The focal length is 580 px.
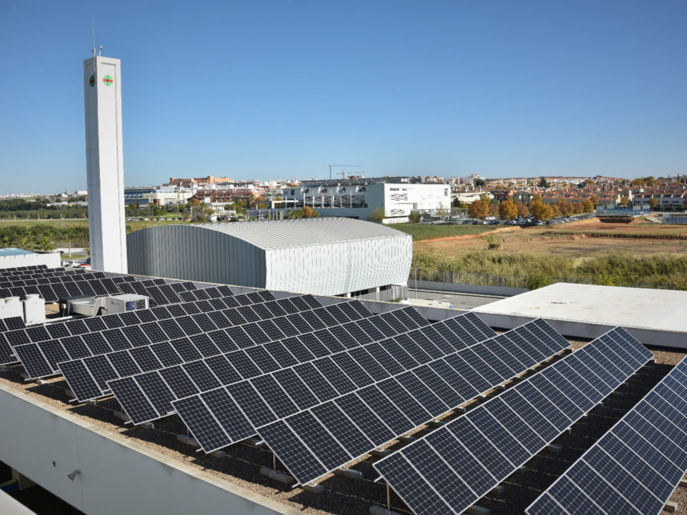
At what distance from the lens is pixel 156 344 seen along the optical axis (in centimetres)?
1395

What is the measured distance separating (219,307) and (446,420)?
10.6 metres

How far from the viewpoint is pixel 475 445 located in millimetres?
8604

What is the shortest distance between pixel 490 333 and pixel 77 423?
10908 millimetres

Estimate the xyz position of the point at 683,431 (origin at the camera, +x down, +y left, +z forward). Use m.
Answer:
(3.08, -6.01, 10.31)

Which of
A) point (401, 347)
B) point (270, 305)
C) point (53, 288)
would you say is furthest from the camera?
point (53, 288)

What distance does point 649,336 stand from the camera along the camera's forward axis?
17.3 metres

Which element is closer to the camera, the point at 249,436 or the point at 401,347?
the point at 249,436

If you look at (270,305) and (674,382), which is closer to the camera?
(674,382)

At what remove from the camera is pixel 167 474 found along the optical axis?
8.83 meters

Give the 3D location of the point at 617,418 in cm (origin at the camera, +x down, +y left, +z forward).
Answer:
(330, -560, 1191)

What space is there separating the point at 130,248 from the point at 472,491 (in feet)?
120

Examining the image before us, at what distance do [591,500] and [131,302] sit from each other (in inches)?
612

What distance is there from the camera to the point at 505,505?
8.30 metres

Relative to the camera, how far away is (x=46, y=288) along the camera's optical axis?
78.8 feet

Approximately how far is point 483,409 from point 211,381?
5.43m

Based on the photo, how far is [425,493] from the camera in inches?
291

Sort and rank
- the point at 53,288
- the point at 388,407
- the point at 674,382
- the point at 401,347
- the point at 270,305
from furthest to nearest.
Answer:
the point at 53,288 > the point at 270,305 > the point at 401,347 > the point at 674,382 > the point at 388,407

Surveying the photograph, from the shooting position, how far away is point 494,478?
8081 millimetres

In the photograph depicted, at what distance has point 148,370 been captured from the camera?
1273 cm

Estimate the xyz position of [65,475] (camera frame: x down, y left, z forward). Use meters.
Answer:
(4.06, 5.18, 10.78)

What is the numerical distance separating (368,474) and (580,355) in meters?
7.04

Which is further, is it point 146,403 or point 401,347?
point 401,347
